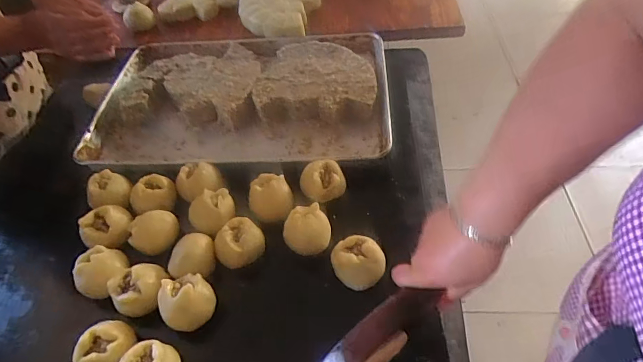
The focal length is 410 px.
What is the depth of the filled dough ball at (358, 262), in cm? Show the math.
Opposite edges: (358, 234), (358, 291)
True size ≈ 8.2 cm
Size in pixels = 291 − 234 = 57 px
Depth = focal length × true size ÷ size in pixels = 410 × 8.2 ÷ 57 = 59.0 cm
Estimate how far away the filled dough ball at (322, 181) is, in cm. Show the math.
Opposite edges: (299, 181), (346, 181)
True size ≈ 8.1 cm
Size in pixels = 346 − 299 = 47 px
Depth = focal length × true size ÷ size in pixels = 410 × 8.1 ÷ 47 = 70.7 cm
